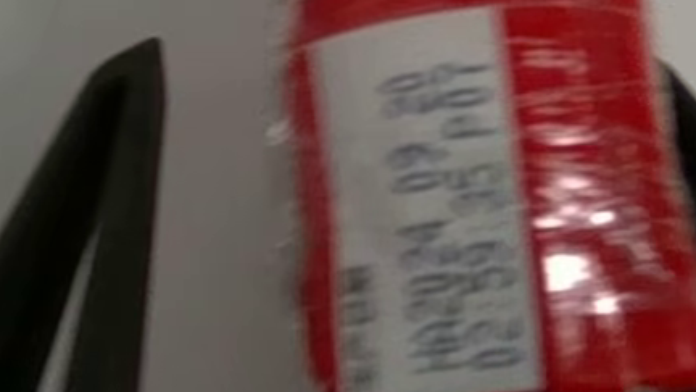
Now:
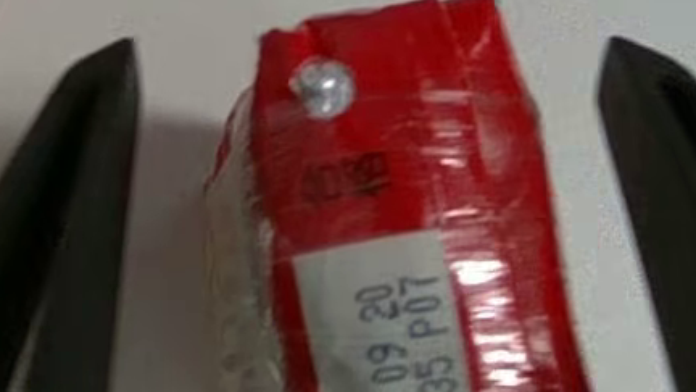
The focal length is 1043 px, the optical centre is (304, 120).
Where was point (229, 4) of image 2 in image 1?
out of view
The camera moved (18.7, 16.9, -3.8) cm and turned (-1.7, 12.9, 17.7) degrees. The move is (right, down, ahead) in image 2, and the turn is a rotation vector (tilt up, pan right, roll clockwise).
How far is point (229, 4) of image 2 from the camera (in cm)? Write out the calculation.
Same point in image 1: out of view, so can't triangulate
Estimated depth ≈ 18.7 cm
